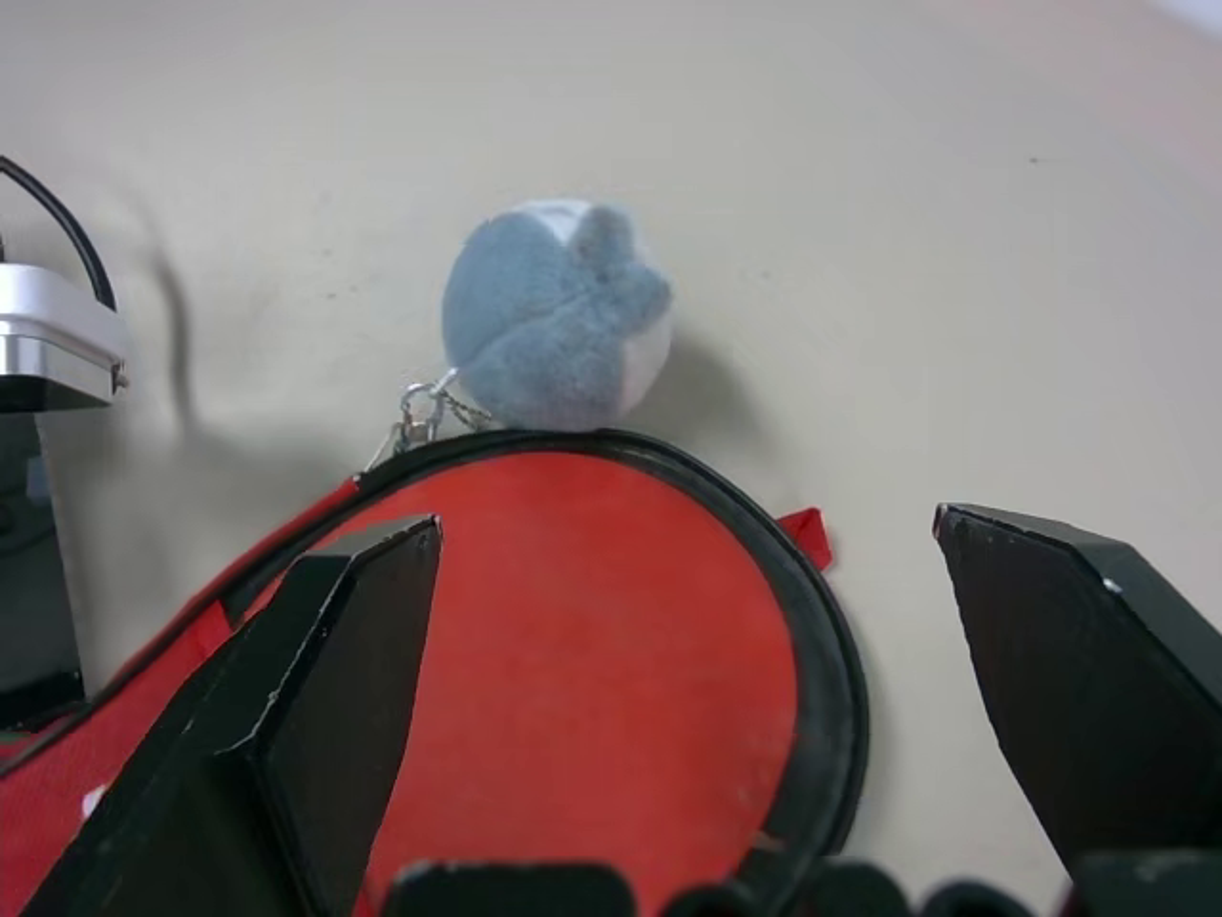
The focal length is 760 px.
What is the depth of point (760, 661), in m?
0.22
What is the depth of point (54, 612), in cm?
22.3
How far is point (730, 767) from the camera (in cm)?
20.3
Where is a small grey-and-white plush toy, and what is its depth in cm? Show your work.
Position in the image: (554, 306)
Edges: (557, 201), (557, 428)
Size in the image = 428 - 201 = 227 px
Physical size ≈ 6.9 cm
Depth = focal length · physical size / size in the image = 760 · 6.9 / 227 = 23.1 cm
